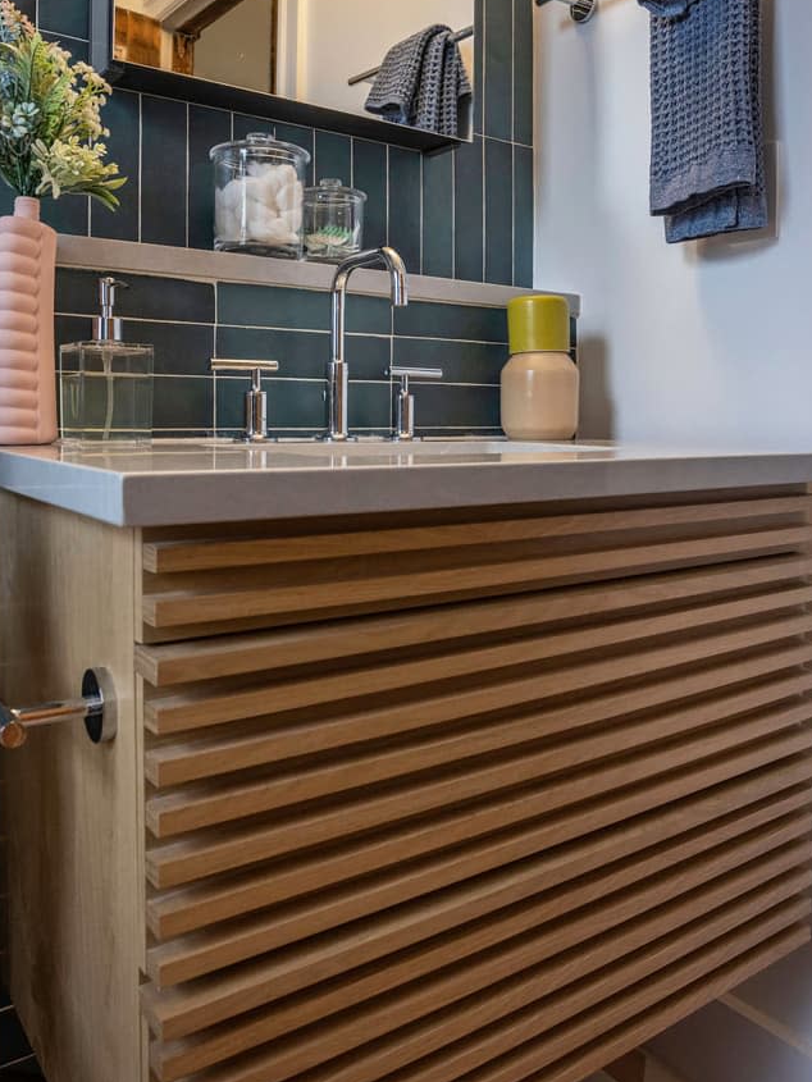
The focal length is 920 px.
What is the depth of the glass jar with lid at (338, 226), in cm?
138.9
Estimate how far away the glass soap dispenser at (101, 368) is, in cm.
102.9
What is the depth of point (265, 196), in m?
1.281
